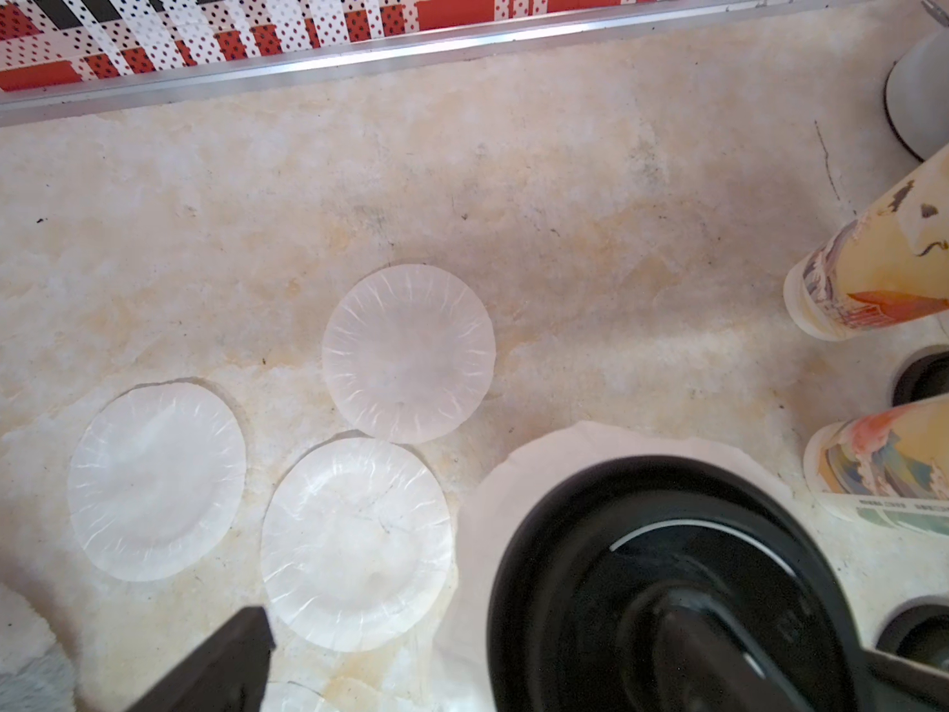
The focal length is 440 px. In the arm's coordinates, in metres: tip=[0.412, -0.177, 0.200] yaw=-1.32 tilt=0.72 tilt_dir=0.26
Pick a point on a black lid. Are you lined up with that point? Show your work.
Black lid: pixel (581, 582)
Where the gripper would land, going straight down: (458, 611)
Offset right in the picture ≈ 0.027 m
Offset up in the picture ≈ 0.010 m
Picture right, in the arm's axes = (cos(yaw), sin(yaw)) = (cos(-1.32), sin(-1.32)) = (0.248, -0.969)
Picture up, in the arm's axes = (-sin(yaw), cos(yaw)) = (0.969, 0.248)
Move = offset right × picture right + offset up × picture up = 0.027 × (0.248, -0.969) + 0.010 × (0.969, 0.248) = (0.016, -0.024) m
Goal = tip + move = (0.412, -0.177) + (0.016, -0.024) = (0.428, -0.201) m
Length of the move = √(0.016² + (-0.024)²) = 0.029 m
Lined up (within 0.02 m)? 0.029 ≥ 0.02, so no
